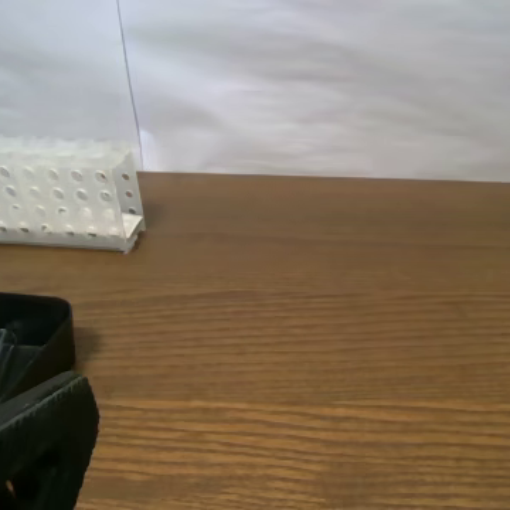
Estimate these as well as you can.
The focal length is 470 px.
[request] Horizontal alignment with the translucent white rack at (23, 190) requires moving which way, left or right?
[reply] The answer is left.
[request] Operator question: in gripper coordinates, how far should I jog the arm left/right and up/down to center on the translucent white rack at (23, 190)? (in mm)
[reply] It's 283 millimetres left and 75 millimetres down.
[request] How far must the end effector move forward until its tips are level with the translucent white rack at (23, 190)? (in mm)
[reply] The translucent white rack at (23, 190): 334 millimetres.
